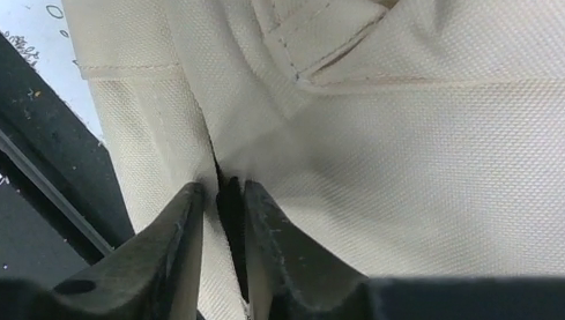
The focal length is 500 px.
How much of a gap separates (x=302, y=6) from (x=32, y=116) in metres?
0.134

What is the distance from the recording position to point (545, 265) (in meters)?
0.128

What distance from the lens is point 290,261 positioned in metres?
0.088

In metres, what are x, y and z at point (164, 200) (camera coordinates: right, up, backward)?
(-0.042, -0.014, -0.174)

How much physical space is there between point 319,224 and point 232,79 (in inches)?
1.91

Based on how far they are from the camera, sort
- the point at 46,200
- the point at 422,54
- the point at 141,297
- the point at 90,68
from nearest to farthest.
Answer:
the point at 141,297 → the point at 422,54 → the point at 90,68 → the point at 46,200

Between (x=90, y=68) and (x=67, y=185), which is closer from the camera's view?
(x=90, y=68)

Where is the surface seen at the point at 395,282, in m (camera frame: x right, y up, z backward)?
(0.008, -0.008, -0.036)

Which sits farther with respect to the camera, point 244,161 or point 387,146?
point 244,161

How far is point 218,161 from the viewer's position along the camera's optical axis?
0.498 ft

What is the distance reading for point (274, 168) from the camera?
0.144 metres

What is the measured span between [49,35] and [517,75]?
156 millimetres

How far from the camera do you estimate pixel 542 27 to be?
103 millimetres

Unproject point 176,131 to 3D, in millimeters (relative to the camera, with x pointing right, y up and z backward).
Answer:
(-34, 9, -158)

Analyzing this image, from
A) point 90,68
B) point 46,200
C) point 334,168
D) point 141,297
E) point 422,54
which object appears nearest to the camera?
point 141,297

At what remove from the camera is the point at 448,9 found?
10.4 centimetres

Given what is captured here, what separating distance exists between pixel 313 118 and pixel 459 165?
0.119 feet

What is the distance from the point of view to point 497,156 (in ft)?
0.386

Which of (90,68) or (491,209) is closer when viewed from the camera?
(491,209)

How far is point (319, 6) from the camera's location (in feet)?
0.380

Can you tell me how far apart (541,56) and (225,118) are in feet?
0.258

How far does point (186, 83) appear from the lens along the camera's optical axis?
0.494 feet
